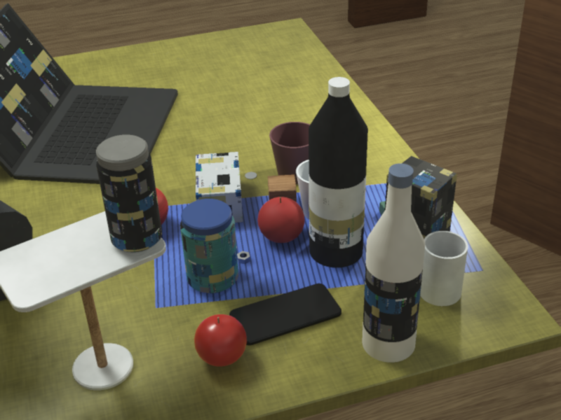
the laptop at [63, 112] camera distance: 1.7 metres
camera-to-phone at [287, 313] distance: 1.2 metres
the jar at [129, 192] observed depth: 1.0 metres
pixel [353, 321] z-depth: 1.2 metres
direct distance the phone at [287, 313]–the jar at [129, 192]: 0.4 metres
